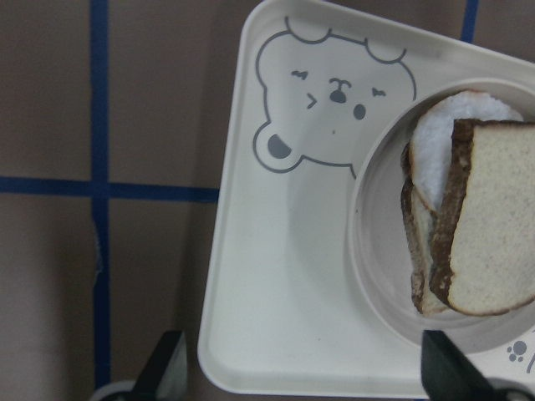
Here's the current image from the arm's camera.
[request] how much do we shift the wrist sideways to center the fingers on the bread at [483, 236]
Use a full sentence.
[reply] Lining my fingers up with the bread at [483, 236] takes a sideways move of 124 mm to the right.
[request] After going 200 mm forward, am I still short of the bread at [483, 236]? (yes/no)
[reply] No.
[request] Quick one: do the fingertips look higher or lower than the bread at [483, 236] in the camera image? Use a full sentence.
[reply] In the camera image, the fingertips appear lower than the bread at [483, 236].
